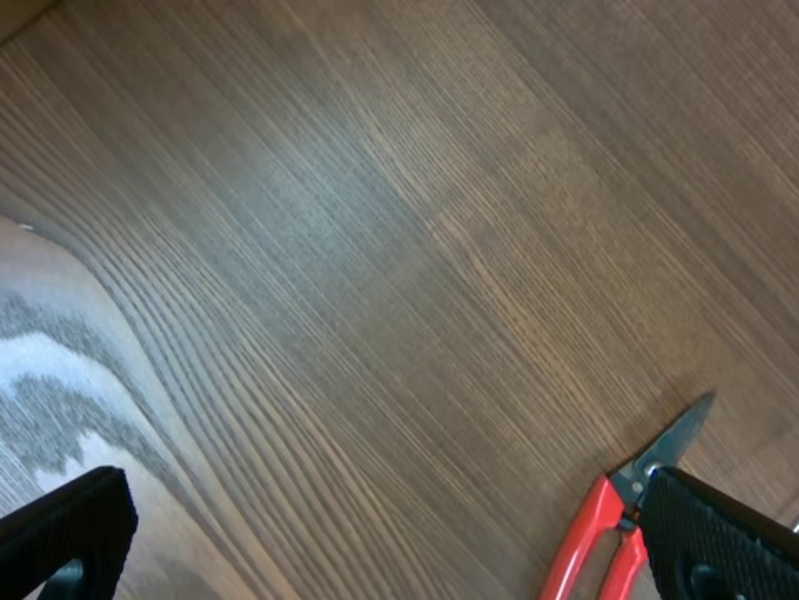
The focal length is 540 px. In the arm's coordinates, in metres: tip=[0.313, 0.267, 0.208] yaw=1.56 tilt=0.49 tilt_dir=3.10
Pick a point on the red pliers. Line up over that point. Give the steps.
Red pliers: at (608, 514)
Where the gripper would land: (382, 373)
Gap right in the picture ≈ 0.130 m
Gap up in the picture ≈ -0.078 m
Picture right, in the arm's axes = (cos(yaw), sin(yaw)) = (cos(1.56), sin(1.56)) = (0.011, 1.000)
Picture up, in the arm's axes = (-sin(yaw), cos(yaw)) = (-1.000, 0.011)
Move = gap right × picture right + gap up × picture up = 0.130 × (0.011, 1.000) + (-0.078) × (-1.000, 0.011) = (0.079, 0.129) m
Goal = tip + move = (0.313, 0.267) + (0.079, 0.129) = (0.392, 0.396) m
Length of the move = √(0.079² + 0.129²) = 0.151 m
Lined up already (within 0.02 m)? 0.151 ≥ 0.02, so no
